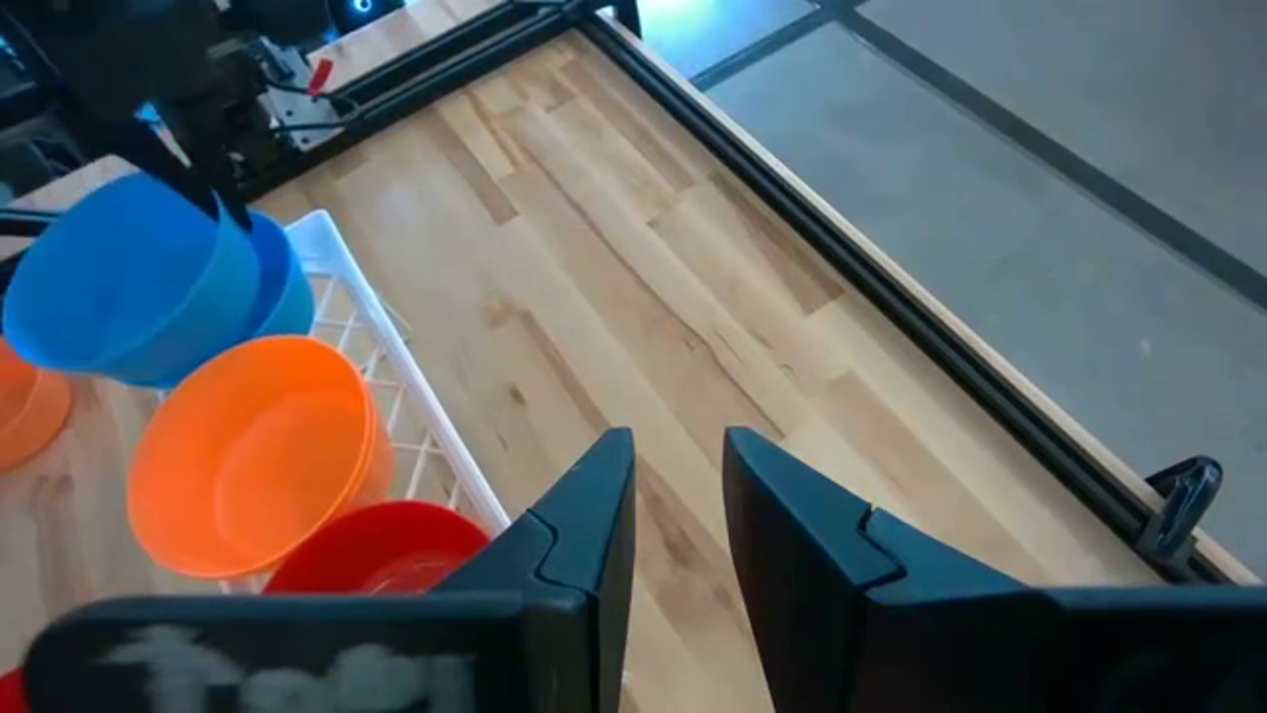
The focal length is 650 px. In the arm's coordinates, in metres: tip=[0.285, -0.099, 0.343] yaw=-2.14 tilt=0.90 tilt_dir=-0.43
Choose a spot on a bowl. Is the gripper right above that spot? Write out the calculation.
Bowl: pixel (119, 298)
Spot straight below the gripper: (743, 655)
Error right in the image ≈ -0.335 m
Error up in the image ≈ 0.171 m
Image right, in the arm's axes = (cos(yaw), sin(yaw)) = (cos(-2.14), sin(-2.14)) = (-0.539, -0.842)
Image up, in the arm's axes = (-sin(yaw), cos(yaw)) = (0.842, -0.539)
Move = error right × image right + error up × image up = -0.335 × (-0.539, -0.842) + 0.171 × (0.842, -0.539) = (0.325, 0.190) m
Goal = tip + move = (0.285, -0.099) + (0.325, 0.190) = (0.610, 0.091) m
Distance to move = √(0.325² + 0.190²) = 0.376 m
Lined up (within 0.02 m)? 0.376 ≥ 0.02, so no
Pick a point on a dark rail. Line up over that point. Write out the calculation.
Dark rail: pixel (917, 327)
Spot straight below the gripper: (743, 655)
Error right in the image ≈ 0.149 m
Error up in the image ≈ 0.222 m
Image right, in the arm's axes = (cos(yaw), sin(yaw)) = (cos(-2.14), sin(-2.14)) = (-0.539, -0.842)
Image up, in the arm's axes = (-sin(yaw), cos(yaw)) = (0.842, -0.539)
Move = error right × image right + error up × image up = 0.149 × (-0.539, -0.842) + 0.222 × (0.842, -0.539) = (0.107, -0.245) m
Goal = tip + move = (0.285, -0.099) + (0.107, -0.245) = (0.392, -0.344) m
Distance to move = √(0.107² + (-0.245)²) = 0.267 m
Already lined up (within 0.02 m)? 0.267 ≥ 0.02, so no
